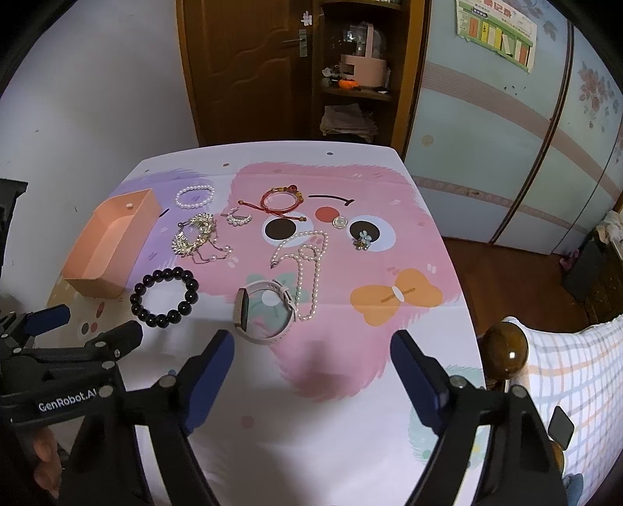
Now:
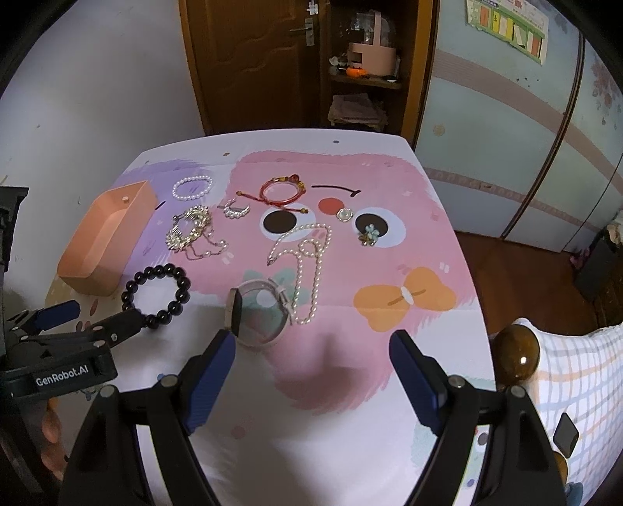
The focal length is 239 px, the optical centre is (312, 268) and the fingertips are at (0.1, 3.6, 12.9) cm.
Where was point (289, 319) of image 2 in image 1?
[293, 316]
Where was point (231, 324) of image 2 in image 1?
[240, 321]
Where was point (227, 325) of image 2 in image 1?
[236, 321]
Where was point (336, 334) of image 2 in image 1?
[335, 329]
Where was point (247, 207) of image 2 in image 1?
[249, 215]
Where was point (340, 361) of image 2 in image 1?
[338, 353]
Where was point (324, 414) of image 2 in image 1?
[325, 401]
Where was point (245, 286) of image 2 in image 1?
[252, 287]
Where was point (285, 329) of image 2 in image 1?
[289, 325]
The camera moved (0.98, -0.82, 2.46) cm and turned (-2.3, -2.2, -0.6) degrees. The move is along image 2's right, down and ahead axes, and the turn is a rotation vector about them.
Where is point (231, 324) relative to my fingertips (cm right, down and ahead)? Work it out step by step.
In image 1: (240, 321)
Lens distortion: too large to triangulate
Depth: about 18.8 cm
Right of the camera: about -6.8 cm
Down from the camera: about 4.8 cm
From the fingertips = (right, down, depth) - fingertips = (-6.8, 4.8, 18.8) - (0.1, 3.6, 12.9) = (-6.9, 1.2, 5.9) cm
Between the fingers? no
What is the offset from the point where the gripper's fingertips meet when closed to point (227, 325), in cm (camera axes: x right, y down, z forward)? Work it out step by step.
In image 1: (236, 321)
Lens distortion: too large to triangulate
Depth: about 18.6 cm
Right of the camera: about -7.1 cm
Down from the camera: about 4.8 cm
From the fingertips = (right, down, depth) - fingertips = (-7.1, 4.8, 18.6) - (0.1, 3.6, 12.9) = (-7.2, 1.2, 5.7) cm
Between the fingers? no
